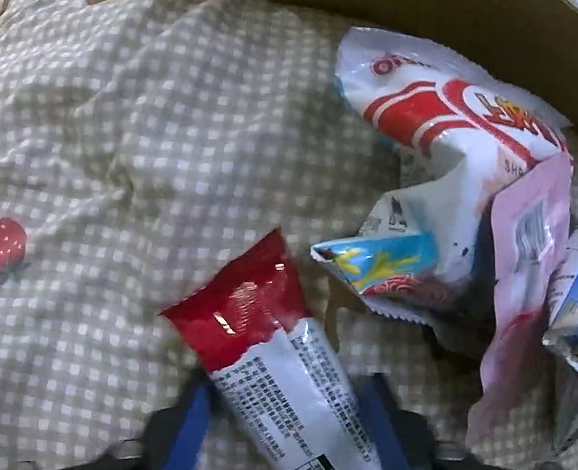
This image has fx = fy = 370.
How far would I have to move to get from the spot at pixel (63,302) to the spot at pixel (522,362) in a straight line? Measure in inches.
They're about 6.5 inches apart.
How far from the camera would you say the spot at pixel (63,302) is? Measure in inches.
Estimated at 4.2 inches.
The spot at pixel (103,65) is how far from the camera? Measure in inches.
Close to 4.3 inches.
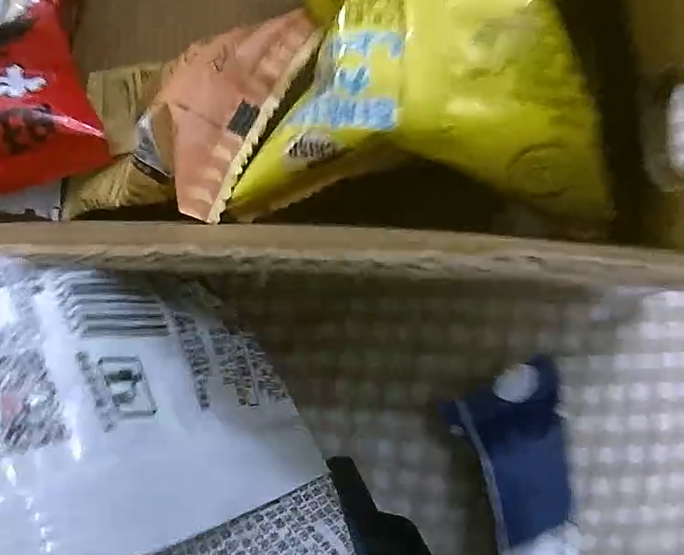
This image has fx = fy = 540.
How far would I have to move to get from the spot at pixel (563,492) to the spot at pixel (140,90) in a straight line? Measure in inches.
They're about 6.6 inches apart.
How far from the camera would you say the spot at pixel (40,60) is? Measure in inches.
Estimated at 5.8 inches.
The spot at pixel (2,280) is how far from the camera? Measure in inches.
Close to 2.8 inches.
